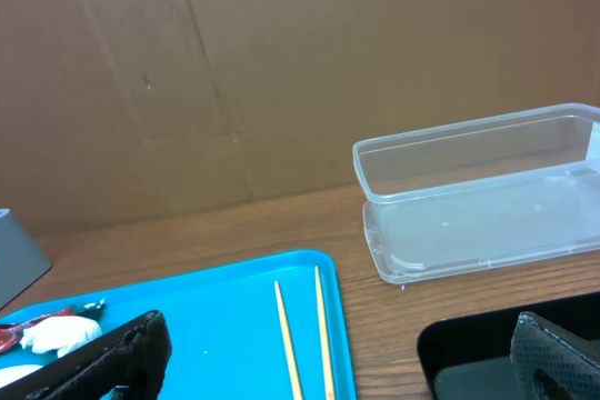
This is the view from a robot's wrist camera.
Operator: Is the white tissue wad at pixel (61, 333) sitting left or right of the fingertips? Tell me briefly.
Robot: My answer: left.
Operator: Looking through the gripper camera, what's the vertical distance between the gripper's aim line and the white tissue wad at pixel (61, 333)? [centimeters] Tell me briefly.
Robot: Approximately 19.5cm down.
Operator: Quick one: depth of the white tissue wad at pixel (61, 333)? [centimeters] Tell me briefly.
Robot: 34.9cm or so.
